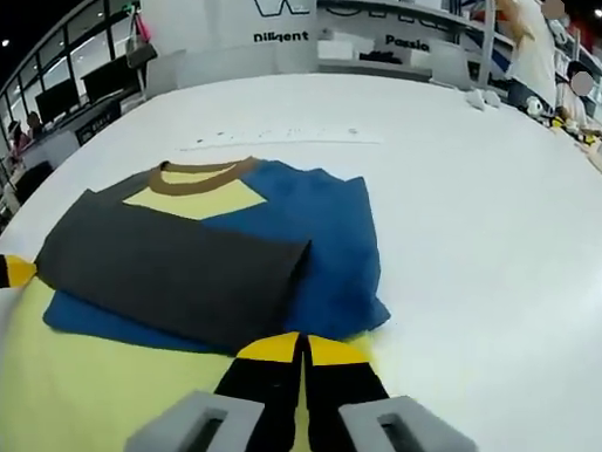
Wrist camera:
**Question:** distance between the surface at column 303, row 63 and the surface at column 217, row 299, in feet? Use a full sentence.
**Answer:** The direct distance between the surface at column 303, row 63 and the surface at column 217, row 299 works out to 8.3 feet.

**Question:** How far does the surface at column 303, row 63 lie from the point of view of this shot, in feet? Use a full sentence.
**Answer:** The camera is separated from the surface at column 303, row 63 by 6.7 feet.

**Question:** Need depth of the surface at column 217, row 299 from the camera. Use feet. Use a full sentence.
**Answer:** The range from the camera to the surface at column 217, row 299 is 0.5 feet.

